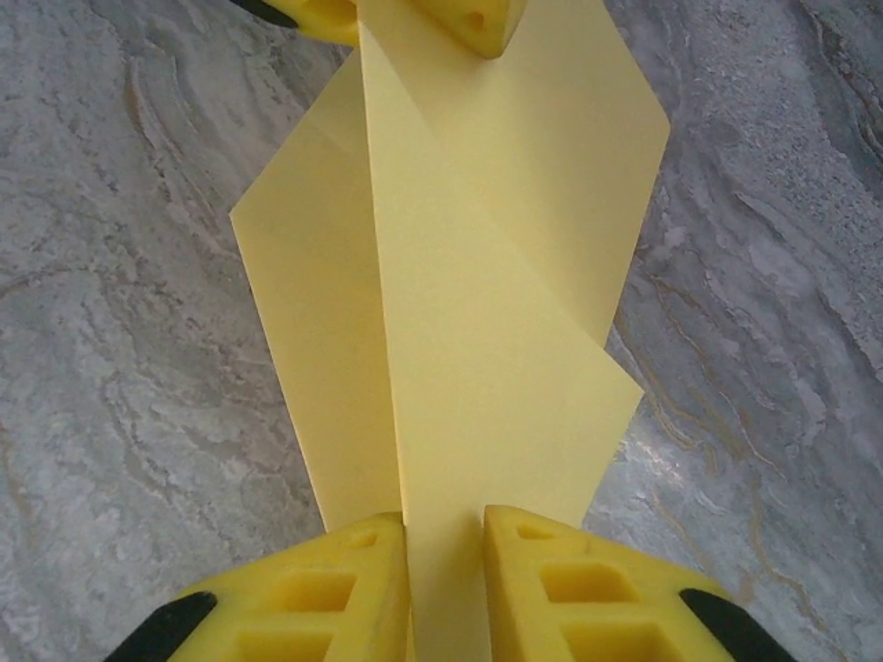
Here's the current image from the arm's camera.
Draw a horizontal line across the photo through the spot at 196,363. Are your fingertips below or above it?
below
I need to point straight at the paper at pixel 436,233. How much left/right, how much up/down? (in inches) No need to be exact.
0 in to the left, then 2 in up
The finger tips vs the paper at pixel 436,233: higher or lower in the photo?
lower
